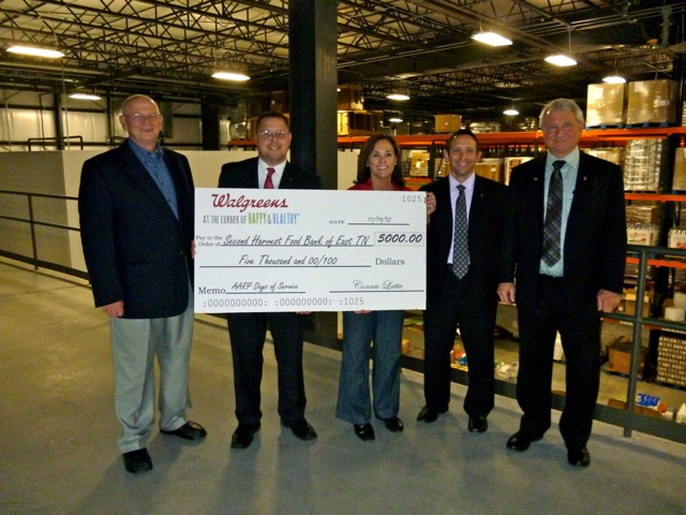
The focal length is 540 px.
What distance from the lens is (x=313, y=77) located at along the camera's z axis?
371 centimetres

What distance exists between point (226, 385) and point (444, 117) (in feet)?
27.0

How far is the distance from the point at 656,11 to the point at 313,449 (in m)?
9.12

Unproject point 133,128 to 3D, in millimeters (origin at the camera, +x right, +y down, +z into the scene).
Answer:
(-908, -560, 2328)

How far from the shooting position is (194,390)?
10.8 ft

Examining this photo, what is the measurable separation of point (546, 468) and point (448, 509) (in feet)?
1.83

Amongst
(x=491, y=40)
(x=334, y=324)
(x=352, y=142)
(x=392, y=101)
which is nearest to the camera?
(x=334, y=324)

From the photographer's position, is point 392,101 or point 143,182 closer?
point 143,182

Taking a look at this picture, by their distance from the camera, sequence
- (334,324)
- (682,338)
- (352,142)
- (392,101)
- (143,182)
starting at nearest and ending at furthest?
(143,182)
(334,324)
(682,338)
(352,142)
(392,101)

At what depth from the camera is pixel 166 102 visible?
65.6 ft

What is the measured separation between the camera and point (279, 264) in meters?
2.54

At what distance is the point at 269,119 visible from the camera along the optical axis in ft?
7.95

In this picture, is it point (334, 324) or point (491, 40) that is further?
point (491, 40)

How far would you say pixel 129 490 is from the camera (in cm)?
223

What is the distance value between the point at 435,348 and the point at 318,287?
67 cm

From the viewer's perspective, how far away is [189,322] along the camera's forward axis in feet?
8.51

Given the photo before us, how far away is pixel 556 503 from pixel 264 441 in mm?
1326

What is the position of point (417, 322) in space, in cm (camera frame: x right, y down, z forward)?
(123, 107, 888)

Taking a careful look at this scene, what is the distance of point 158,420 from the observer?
9.53 ft

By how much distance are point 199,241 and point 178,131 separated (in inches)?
778

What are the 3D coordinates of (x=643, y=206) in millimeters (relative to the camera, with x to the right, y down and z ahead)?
(4144, -702, 7402)

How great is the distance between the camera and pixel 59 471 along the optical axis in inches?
93.7
